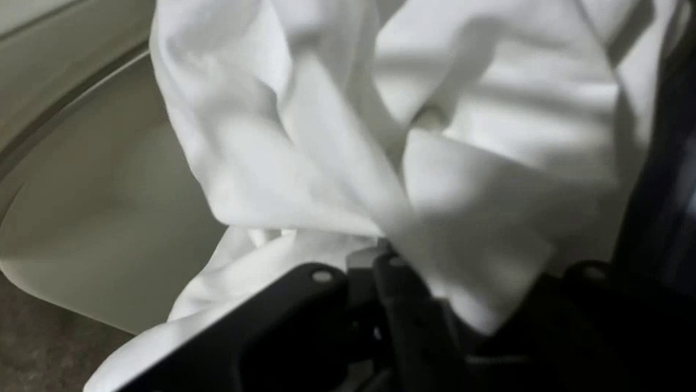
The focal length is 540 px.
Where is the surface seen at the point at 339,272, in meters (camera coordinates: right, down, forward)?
(-0.002, 0.018, 0.125)

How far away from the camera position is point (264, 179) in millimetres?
151

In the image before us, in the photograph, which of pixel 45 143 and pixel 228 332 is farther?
pixel 45 143

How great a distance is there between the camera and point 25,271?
344mm

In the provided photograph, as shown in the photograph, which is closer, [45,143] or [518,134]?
[518,134]

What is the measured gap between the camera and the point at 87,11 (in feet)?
0.658

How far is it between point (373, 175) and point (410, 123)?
0.021m

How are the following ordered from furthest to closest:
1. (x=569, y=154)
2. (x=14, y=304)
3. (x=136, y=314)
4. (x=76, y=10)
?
1. (x=14, y=304)
2. (x=136, y=314)
3. (x=76, y=10)
4. (x=569, y=154)

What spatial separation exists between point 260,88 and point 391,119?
0.039 m

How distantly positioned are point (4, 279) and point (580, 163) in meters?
0.365

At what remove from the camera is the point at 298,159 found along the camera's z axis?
14.7 centimetres

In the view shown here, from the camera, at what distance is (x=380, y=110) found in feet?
0.471

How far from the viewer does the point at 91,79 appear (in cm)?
24.2

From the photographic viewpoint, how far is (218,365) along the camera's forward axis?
0.094 meters

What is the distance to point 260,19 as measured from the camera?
5.97 inches

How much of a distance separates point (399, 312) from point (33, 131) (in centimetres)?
23.5

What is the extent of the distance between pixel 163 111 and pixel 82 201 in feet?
0.277

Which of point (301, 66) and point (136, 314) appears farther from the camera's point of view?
point (136, 314)

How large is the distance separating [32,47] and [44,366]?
44.70 inches

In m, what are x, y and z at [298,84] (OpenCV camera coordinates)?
(-0.013, -0.030, 0.143)

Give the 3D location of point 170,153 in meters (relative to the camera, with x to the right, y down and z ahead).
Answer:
(-0.105, -0.025, 0.313)

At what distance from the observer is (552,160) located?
132mm

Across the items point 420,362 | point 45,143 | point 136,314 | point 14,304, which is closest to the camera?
point 420,362
